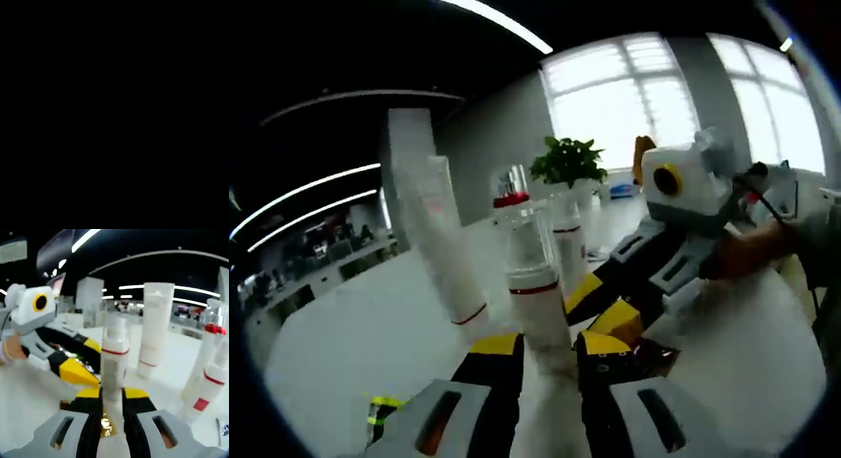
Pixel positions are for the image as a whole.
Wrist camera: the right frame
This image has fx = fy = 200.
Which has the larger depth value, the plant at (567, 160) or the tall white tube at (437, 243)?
My answer is the plant.

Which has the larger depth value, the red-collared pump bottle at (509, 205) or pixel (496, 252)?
My answer is pixel (496, 252).

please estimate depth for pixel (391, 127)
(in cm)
About 174.0 centimeters.

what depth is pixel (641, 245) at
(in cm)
15.3 centimeters, roughly.

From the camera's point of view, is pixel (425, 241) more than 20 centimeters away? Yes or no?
No

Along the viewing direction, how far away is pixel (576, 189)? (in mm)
Somewhere near 887 millimeters.

